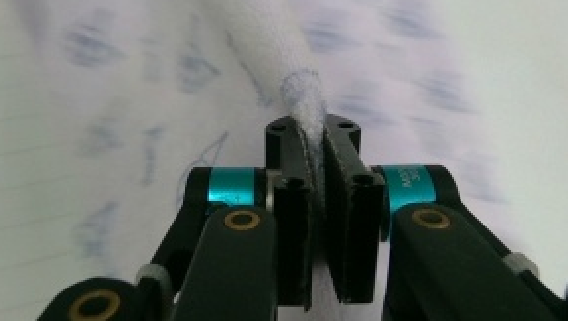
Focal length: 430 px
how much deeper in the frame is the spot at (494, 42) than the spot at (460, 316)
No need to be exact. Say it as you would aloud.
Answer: twenty-four centimetres
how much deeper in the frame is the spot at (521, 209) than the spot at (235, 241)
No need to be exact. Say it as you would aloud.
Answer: twenty centimetres
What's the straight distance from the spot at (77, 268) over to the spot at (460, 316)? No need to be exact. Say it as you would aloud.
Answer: twenty centimetres
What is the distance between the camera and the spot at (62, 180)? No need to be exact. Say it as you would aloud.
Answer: twenty-two centimetres
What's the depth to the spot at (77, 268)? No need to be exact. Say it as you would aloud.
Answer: twenty-one centimetres
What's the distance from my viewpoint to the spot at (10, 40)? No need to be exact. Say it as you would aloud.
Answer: twenty-three centimetres
